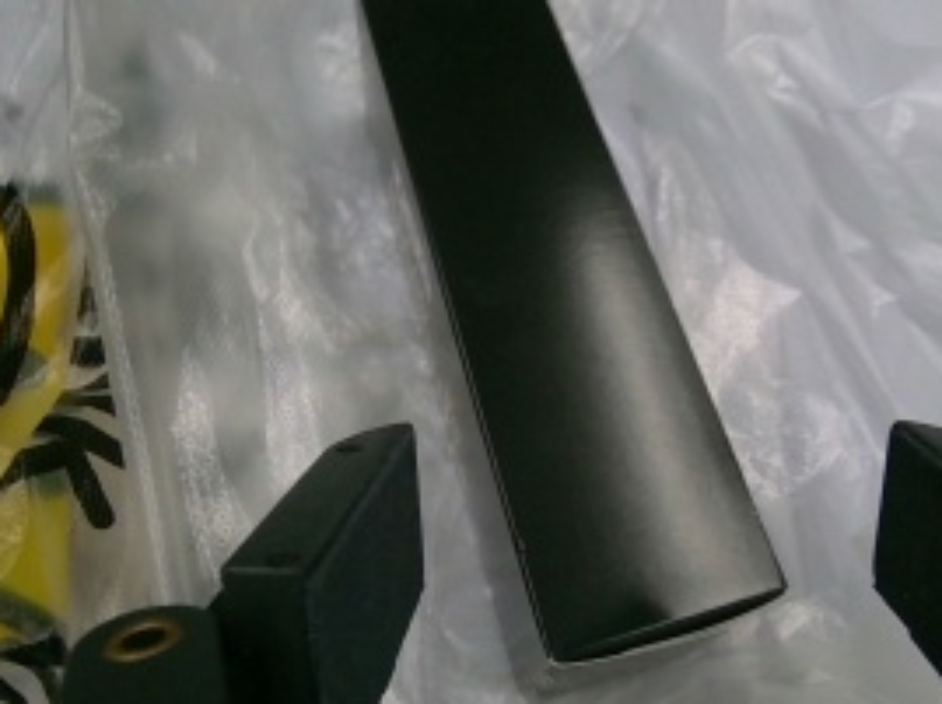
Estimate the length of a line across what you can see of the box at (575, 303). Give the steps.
Physical size ≈ 4.7 cm
Edge pixels: (456, 338), (661, 278)
Apparent size = √((661 - 456)² + (338 - 278)²) = 214 px
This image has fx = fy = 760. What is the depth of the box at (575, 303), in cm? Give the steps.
Depth = focal length × physical size / apparent size = 760 × 4.7 / 214 = 16.7 cm
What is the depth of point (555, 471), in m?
0.144
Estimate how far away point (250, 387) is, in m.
0.181
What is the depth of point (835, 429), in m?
0.196
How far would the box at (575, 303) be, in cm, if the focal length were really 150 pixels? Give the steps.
Depth = focal length × physical size / apparent size = 150 × 4.7 / 214 = 3.3 cm
